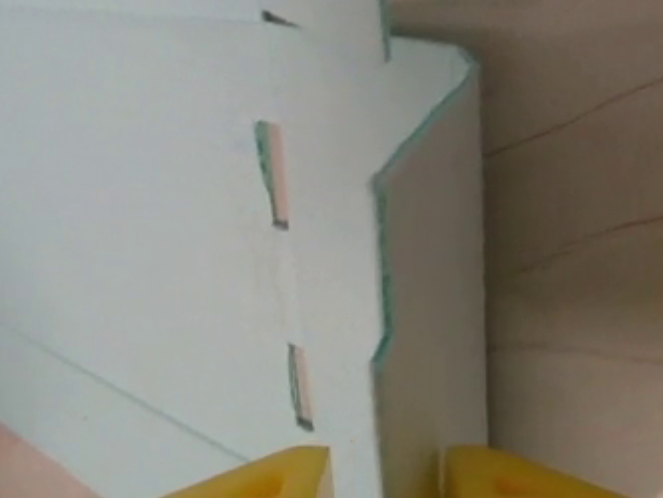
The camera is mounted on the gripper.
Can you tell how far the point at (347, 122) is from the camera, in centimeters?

About 12.2 centimeters

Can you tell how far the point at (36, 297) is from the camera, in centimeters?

About 22.9 centimeters

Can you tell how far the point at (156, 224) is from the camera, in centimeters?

About 17.2 centimeters

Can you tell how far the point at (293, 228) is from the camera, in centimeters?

About 14.1 centimeters

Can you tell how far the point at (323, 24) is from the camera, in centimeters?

About 11.8 centimeters

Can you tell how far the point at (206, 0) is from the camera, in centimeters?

About 13.3 centimeters

